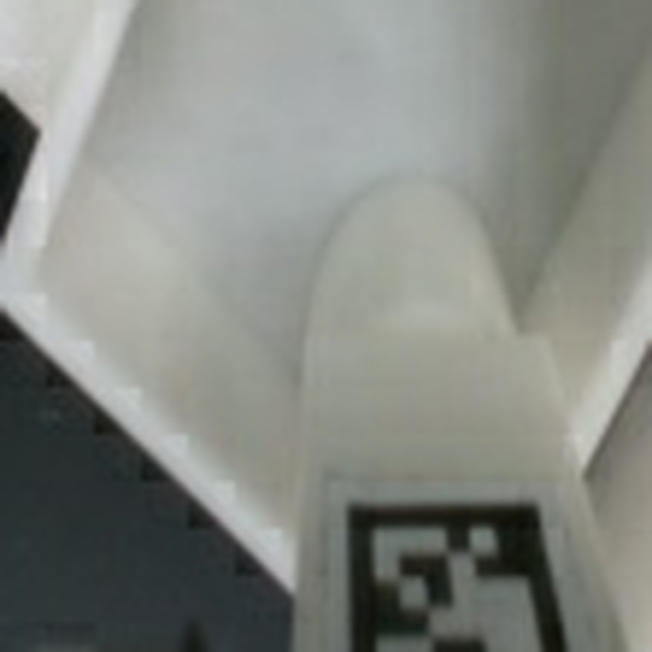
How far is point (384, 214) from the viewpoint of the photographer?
13.8 centimetres

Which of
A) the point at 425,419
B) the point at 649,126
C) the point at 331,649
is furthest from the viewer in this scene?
the point at 649,126

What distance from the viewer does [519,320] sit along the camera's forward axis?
0.484ft

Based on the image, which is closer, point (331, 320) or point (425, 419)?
point (425, 419)

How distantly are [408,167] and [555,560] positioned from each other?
58 mm

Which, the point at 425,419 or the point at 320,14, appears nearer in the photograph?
the point at 425,419

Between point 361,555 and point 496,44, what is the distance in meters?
0.061

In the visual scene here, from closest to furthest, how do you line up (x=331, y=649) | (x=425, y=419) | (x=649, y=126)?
(x=331, y=649) → (x=425, y=419) → (x=649, y=126)

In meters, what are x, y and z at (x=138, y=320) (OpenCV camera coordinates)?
(-0.026, -0.001, 0.128)

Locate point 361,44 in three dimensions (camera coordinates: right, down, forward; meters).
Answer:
(0.005, -0.024, 0.136)

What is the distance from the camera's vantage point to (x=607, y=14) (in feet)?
0.444

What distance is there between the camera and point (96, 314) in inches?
4.82

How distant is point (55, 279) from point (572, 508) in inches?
2.60

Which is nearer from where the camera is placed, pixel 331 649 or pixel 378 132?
pixel 331 649

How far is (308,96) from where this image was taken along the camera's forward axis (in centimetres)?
13.8

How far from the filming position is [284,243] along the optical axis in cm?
14.4

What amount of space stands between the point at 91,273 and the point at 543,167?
0.221ft

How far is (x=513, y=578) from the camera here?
0.295ft

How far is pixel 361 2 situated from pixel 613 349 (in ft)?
0.150

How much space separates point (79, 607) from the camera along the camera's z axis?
161 mm

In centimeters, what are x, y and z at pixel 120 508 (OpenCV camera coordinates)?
(-3.4, 1.7, 15.7)

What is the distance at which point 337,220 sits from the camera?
14.3cm
